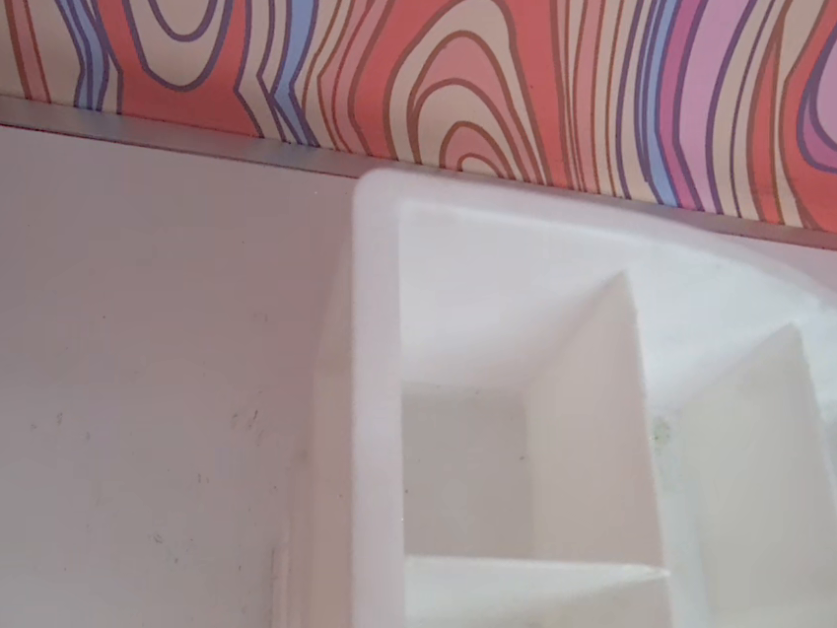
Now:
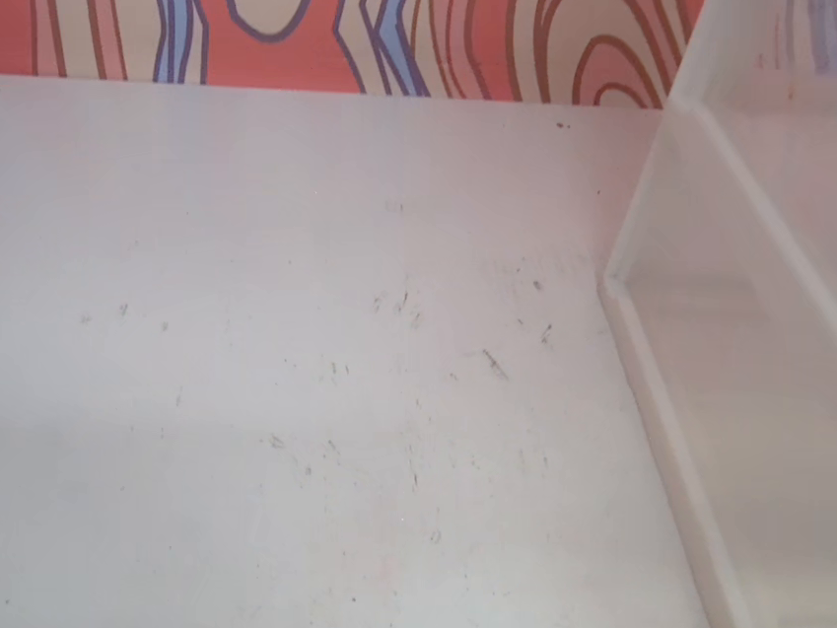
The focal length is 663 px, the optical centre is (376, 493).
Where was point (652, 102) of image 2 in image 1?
[513, 177]
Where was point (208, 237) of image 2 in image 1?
[120, 341]
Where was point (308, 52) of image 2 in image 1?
[213, 98]
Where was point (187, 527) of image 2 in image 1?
[104, 598]
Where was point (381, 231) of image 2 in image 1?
[248, 340]
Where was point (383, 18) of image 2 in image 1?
[279, 83]
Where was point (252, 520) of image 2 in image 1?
[142, 593]
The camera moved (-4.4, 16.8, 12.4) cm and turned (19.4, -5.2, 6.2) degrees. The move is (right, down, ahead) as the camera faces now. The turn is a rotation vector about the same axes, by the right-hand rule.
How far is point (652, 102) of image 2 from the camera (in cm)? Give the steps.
Same point in image 1: (513, 177)
Lens distortion: small, but non-square pixels can throw off triangulation
Estimated depth ≈ 42.1 cm
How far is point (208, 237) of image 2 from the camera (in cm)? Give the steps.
Same point in image 1: (120, 341)
Lens distortion: small, but non-square pixels can throw off triangulation
Estimated depth ≈ 27.9 cm
